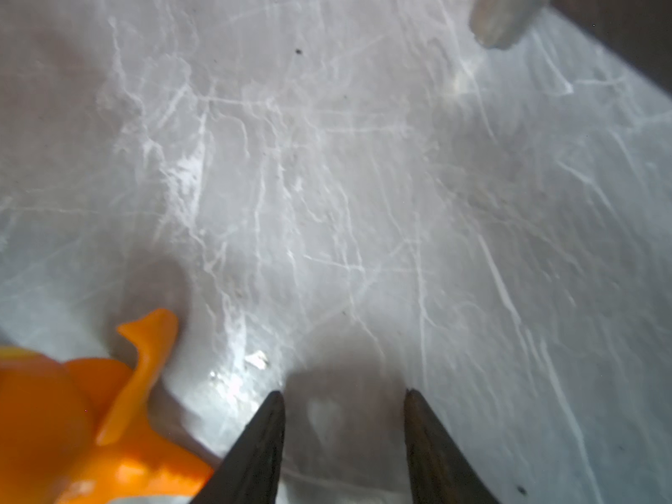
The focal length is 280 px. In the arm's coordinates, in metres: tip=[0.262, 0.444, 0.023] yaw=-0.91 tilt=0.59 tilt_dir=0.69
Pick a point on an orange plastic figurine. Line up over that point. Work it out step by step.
Orange plastic figurine: at (55, 438)
Going straight down, the gripper lands at: (340, 398)
Error right in the image ≈ -0.069 m
Error up in the image ≈ 0.003 m
Image right, in the arm's axes = (cos(yaw), sin(yaw)) = (cos(-0.91), sin(-0.91)) = (0.614, -0.790)
Image up, in the arm's axes = (-sin(yaw), cos(yaw)) = (0.790, 0.614)
Move = error right × image right + error up × image up = -0.069 × (0.614, -0.790) + 0.003 × (0.790, 0.614) = (-0.040, 0.056) m
Target = tip + move = (0.262, 0.444) + (-0.040, 0.056) = (0.222, 0.500) m
Length of the move = √((-0.040)² + 0.056²) = 0.069 m
Lined up to begin with (within 0.02 m)? 0.069 ≥ 0.02, so no
